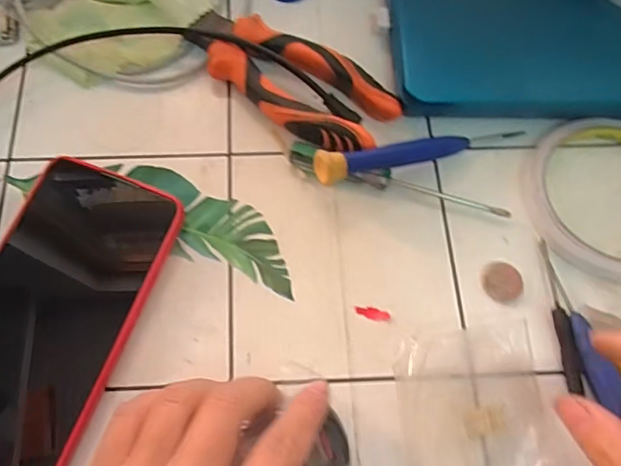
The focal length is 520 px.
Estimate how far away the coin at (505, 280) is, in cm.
25.5
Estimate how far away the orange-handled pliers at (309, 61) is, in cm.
28.7
